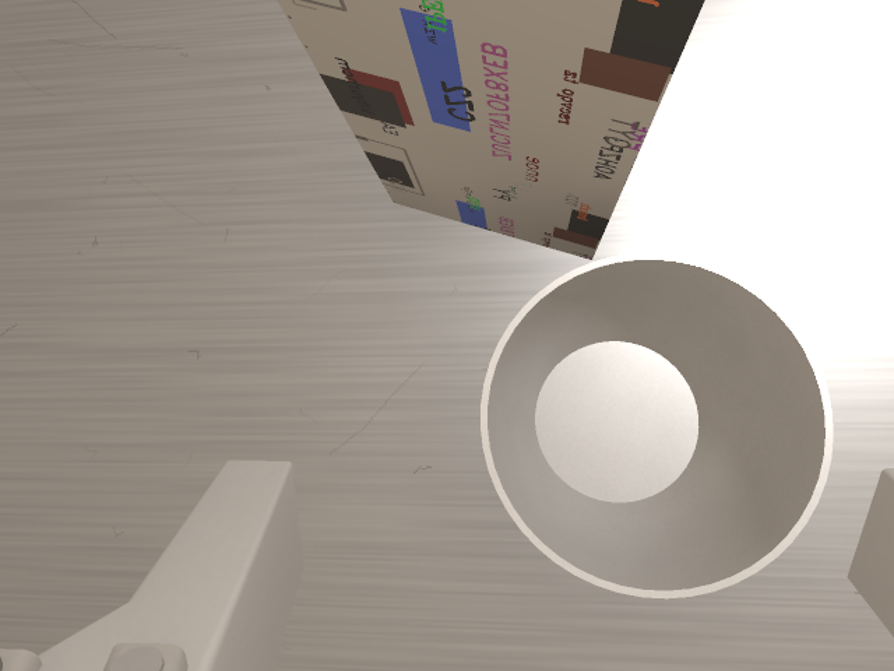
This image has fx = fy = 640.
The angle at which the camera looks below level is 80°.
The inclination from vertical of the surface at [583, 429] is 90°.
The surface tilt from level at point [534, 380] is 63°.
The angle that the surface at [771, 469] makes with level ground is 82°.
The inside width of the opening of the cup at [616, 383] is 6.1 centimeters.
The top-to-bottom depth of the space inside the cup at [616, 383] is 4.5 centimeters.
